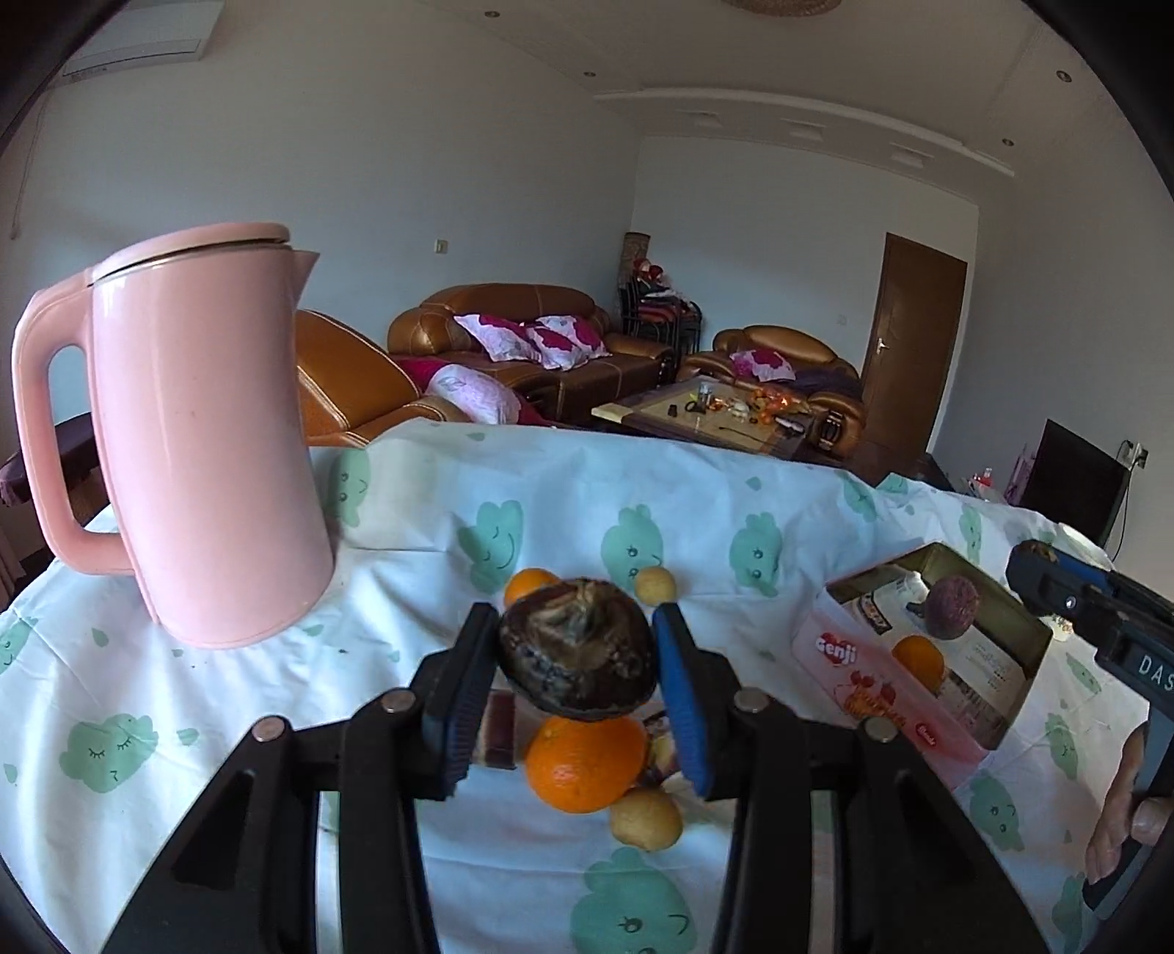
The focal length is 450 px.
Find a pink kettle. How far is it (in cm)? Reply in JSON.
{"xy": [213, 402], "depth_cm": 15.0}
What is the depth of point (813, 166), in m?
2.96
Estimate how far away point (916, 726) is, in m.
0.15
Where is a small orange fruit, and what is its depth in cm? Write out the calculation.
Position in the image: (523, 577)
Opposite edges: (504, 594), (548, 571)
Size in pixels = √((548 - 504)² + (594 - 571)²) = 50 px
Real size ≈ 2.7 cm
Distance from the camera = focal length × real size / size in pixels = 450 × 2.7 / 50 = 24.3 cm
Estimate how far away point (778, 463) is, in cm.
33.8
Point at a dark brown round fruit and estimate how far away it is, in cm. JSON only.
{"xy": [577, 647], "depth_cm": 10.1}
